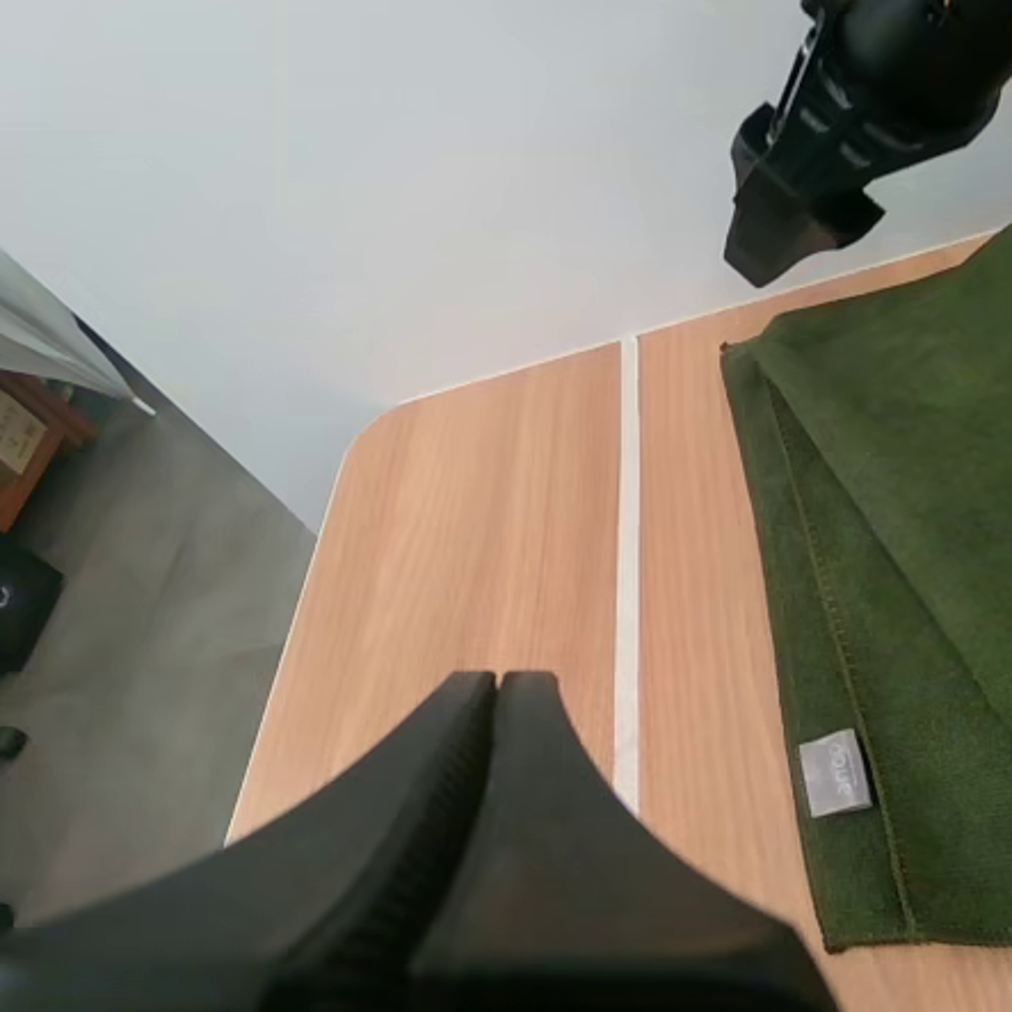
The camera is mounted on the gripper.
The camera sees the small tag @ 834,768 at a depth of 35.0 cm.
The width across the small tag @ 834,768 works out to 2.6 cm.
